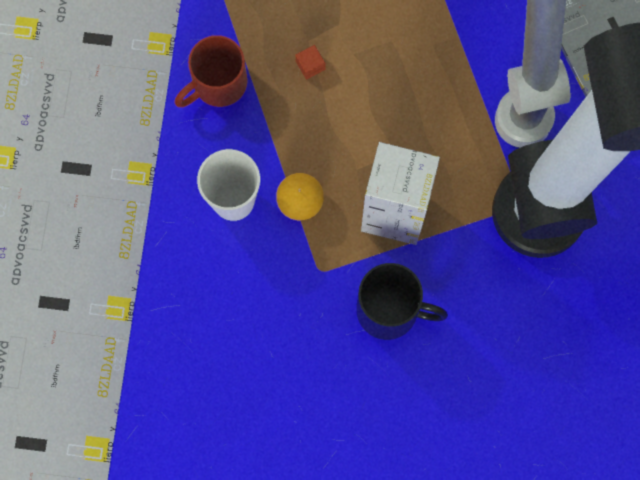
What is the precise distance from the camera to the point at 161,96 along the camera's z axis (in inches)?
106.81

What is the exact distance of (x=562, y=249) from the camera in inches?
76.29

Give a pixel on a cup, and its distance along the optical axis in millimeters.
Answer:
[229,183], 1986 millimeters

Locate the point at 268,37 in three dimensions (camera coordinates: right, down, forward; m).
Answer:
(-0.071, -0.278, 2.035)

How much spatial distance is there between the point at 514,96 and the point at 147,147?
3.264 ft

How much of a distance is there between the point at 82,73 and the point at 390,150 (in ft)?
3.551

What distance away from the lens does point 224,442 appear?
1.915 meters

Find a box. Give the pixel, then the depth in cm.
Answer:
[398,193], 178.3 cm

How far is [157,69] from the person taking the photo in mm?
2724

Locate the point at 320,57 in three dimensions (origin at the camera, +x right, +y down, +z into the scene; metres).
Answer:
(0.001, -0.245, 1.997)

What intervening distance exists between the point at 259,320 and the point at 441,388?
25.4cm

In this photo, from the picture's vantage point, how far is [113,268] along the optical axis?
8.672 feet

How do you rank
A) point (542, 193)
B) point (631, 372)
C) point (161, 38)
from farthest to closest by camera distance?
1. point (161, 38)
2. point (631, 372)
3. point (542, 193)

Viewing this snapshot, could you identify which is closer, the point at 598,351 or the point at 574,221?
the point at 574,221

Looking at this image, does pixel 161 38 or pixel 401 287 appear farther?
pixel 161 38

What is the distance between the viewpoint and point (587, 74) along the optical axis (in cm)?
201.1

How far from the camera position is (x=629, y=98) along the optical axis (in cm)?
143.7

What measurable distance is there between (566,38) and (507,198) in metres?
0.249

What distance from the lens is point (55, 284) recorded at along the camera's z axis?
2637 millimetres
